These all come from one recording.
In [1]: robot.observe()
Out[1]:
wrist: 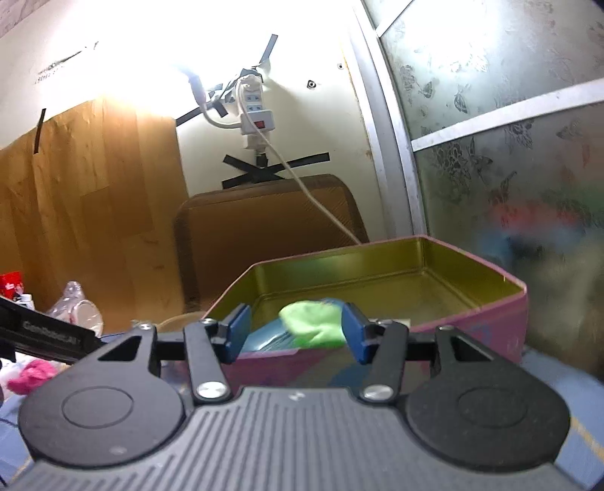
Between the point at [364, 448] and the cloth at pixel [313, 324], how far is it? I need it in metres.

0.248

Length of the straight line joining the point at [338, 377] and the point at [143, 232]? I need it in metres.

0.511

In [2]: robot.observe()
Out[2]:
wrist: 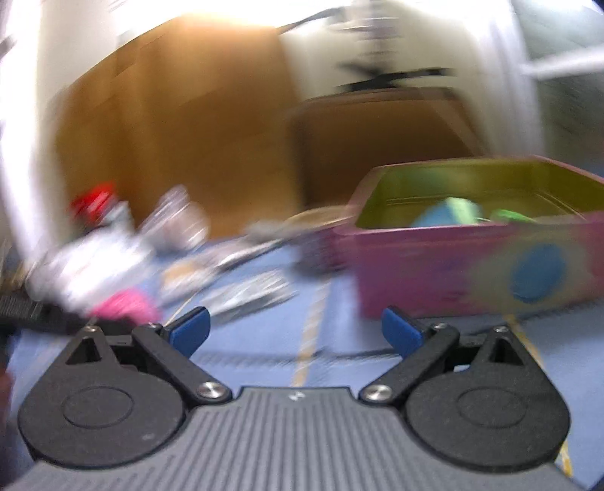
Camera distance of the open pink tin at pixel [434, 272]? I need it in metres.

0.172

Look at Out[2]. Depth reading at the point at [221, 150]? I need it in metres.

0.554

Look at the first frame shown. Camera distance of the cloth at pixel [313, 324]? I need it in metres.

0.280

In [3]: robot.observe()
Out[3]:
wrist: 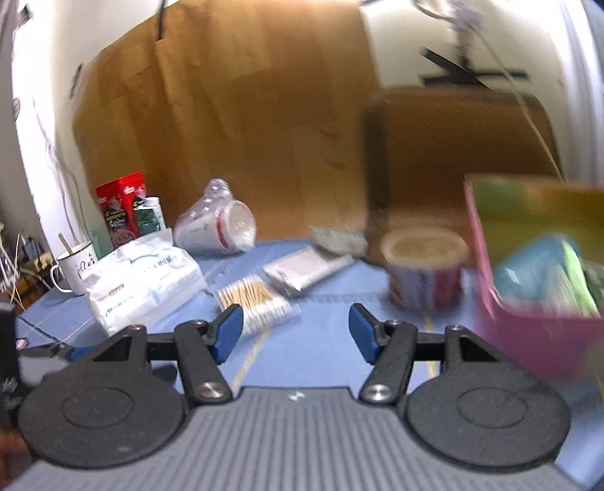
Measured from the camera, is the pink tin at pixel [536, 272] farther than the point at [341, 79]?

No

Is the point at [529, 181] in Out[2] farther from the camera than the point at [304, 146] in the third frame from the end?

No

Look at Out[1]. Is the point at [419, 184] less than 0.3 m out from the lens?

No

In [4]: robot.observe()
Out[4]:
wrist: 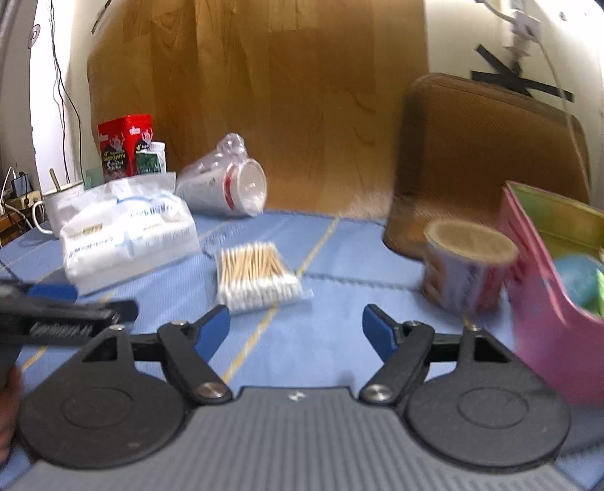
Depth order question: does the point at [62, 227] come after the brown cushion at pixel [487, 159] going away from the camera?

No

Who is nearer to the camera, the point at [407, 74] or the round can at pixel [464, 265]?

round can at pixel [464, 265]

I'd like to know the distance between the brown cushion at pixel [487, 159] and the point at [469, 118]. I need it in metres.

0.067

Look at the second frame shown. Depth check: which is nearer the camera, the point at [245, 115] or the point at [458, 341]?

point at [458, 341]

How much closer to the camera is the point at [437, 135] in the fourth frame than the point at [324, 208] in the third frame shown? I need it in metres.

0.156

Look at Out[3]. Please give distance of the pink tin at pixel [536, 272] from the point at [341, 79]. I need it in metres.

0.406

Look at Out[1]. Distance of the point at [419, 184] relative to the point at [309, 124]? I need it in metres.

0.265

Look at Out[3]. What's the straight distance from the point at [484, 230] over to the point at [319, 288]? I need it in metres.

0.254

